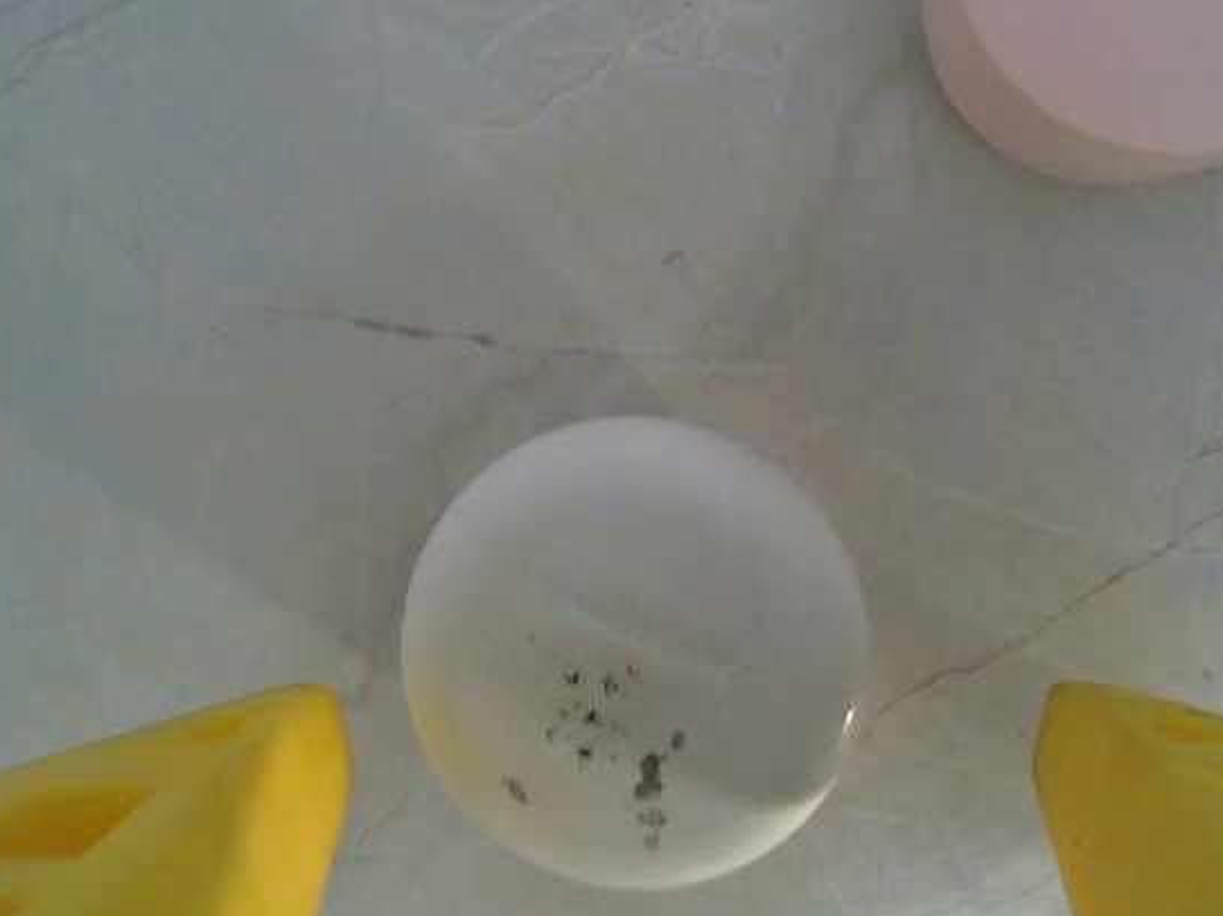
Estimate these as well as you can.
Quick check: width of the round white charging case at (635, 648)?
Approximately 4.8 centimetres
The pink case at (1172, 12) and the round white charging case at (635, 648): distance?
Approximately 7.3 centimetres
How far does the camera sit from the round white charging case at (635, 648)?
Approximately 8.6 centimetres
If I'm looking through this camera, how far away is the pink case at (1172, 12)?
Approximately 7.3 centimetres
